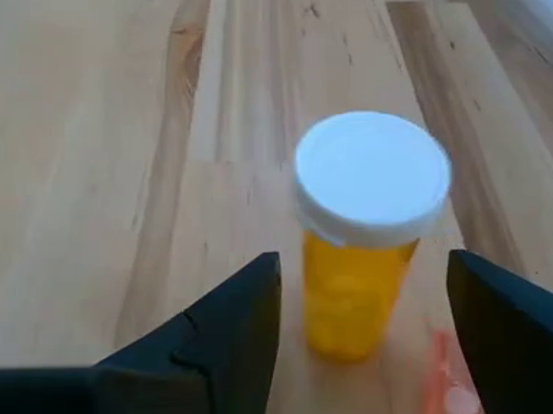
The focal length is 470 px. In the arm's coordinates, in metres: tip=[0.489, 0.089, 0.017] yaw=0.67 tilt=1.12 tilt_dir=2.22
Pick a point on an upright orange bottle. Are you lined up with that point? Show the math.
Upright orange bottle: at (361, 231)
Where the gripper would land if it went straight down: (374, 268)
Error right in the image ≈ -0.007 m
Error up in the image ≈ -0.016 m (measured in the arm's xy plane; from this camera angle, the point appears above the landing spot)
Image right, in the arm's axes = (cos(yaw), sin(yaw)) = (cos(0.67), sin(0.67)) = (0.784, 0.621)
Image up, in the arm's axes = (-sin(yaw), cos(yaw)) = (-0.621, 0.784)
Move = error right × image right + error up × image up = -0.007 × (0.784, 0.621) + (-0.016) × (-0.621, 0.784) = (0.004, -0.017) m
Target = tip + move = (0.489, 0.089) + (0.004, -0.017) = (0.493, 0.072) m
Length of the move = √(0.004² + (-0.017)²) = 0.017 m
Lined up (within 0.02 m)? 0.017 < 0.02, so yes
